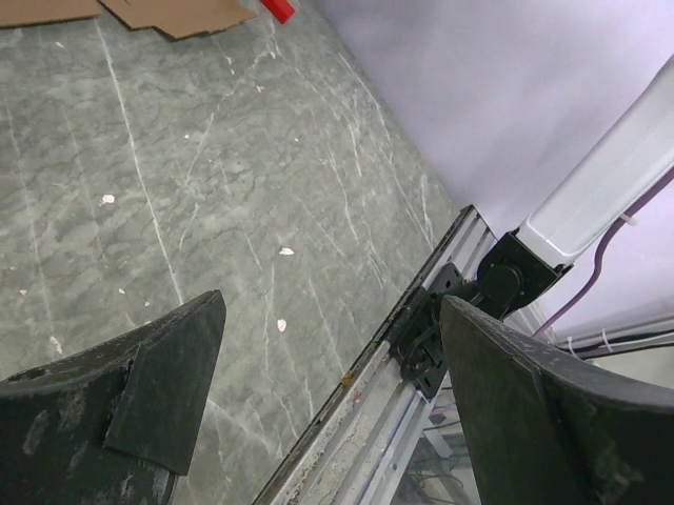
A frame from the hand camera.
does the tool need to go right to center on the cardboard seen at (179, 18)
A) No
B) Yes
A
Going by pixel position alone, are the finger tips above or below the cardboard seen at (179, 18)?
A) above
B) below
B
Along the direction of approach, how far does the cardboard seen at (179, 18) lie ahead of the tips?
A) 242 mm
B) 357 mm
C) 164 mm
B
